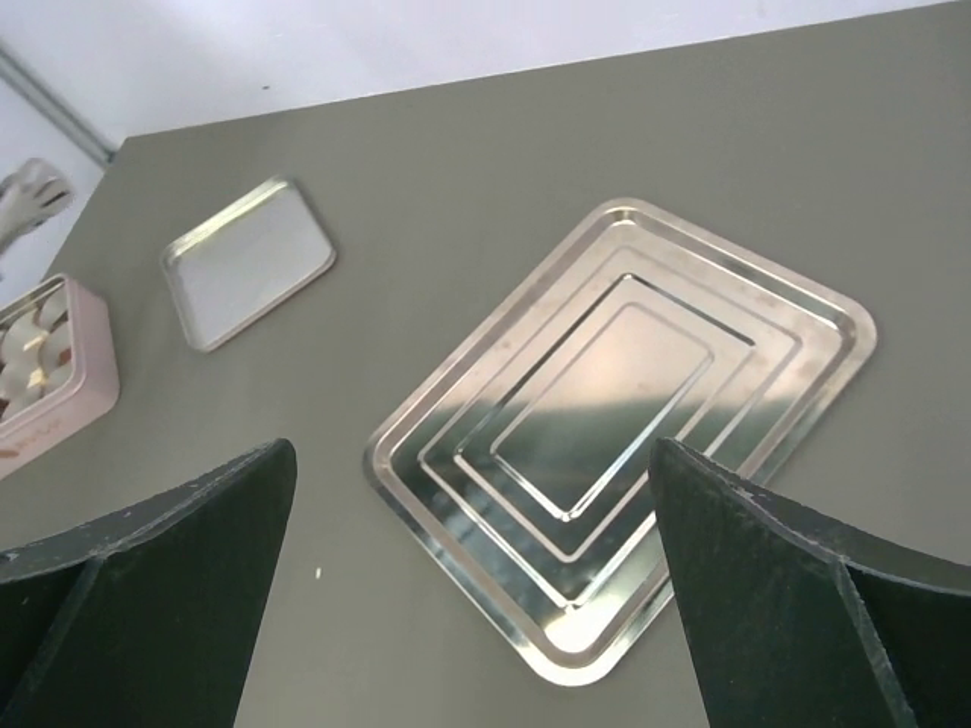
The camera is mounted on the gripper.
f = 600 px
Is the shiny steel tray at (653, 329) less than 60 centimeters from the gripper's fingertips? yes
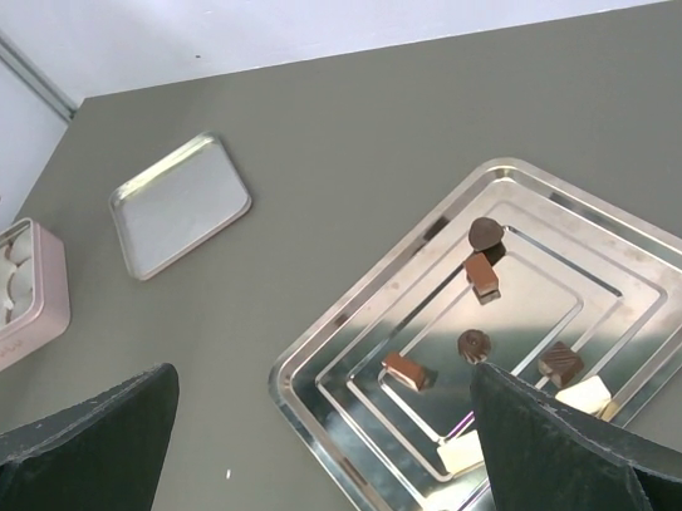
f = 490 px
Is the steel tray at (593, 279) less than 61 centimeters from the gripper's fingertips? yes
